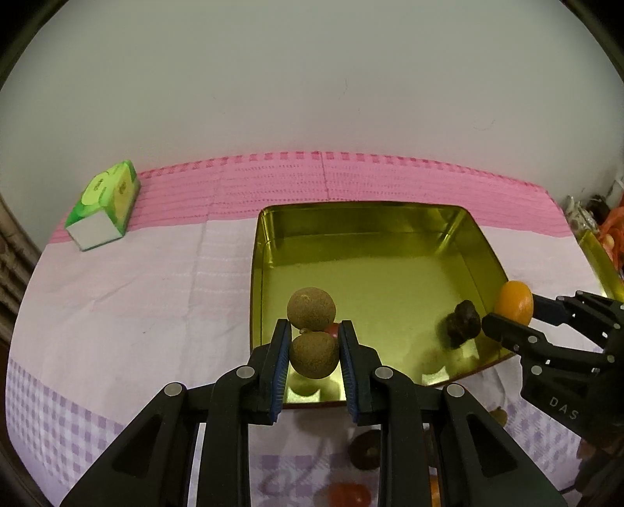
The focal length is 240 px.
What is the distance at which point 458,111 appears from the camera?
0.30 meters

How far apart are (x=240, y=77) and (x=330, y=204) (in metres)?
0.25

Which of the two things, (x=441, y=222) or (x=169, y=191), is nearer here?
(x=441, y=222)

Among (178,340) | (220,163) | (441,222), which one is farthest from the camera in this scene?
(220,163)

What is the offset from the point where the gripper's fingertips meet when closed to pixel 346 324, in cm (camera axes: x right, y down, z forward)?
(1.5, -0.7, -1.9)

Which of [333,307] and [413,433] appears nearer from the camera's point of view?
[413,433]

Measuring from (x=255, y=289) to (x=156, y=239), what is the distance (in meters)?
0.18

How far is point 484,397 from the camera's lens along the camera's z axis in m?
0.16

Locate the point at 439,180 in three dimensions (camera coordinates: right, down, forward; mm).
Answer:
(211, -145, 351)

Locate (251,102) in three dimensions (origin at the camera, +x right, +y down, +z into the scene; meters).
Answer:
(-0.097, -0.250, 0.297)

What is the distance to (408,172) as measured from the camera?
357 millimetres

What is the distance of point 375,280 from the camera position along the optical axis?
23.7cm

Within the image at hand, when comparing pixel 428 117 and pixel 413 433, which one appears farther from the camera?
pixel 428 117

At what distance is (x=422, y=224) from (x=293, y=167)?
0.21 m

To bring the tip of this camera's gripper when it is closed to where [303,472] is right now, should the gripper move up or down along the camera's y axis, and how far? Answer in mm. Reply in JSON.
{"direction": "down", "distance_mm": 122}

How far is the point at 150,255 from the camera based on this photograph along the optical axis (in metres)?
0.25

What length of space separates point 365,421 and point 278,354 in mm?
41

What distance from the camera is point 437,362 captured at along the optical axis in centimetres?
18.7

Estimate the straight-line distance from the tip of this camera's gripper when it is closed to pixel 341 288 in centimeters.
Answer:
10.4

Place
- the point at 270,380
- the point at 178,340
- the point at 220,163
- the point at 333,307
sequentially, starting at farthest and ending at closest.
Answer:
the point at 220,163, the point at 178,340, the point at 333,307, the point at 270,380

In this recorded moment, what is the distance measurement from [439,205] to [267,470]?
30.4cm

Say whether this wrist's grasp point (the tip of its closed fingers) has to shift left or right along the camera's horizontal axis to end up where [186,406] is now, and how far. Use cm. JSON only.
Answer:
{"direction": "left", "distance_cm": 4.1}

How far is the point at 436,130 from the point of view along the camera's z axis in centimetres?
33.5

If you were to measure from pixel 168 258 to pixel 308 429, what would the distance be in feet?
0.76

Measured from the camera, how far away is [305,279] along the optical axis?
0.24m

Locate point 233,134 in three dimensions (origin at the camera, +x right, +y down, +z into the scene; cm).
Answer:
(-13.4, -21.5, 33.7)

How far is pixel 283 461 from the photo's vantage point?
13.7cm
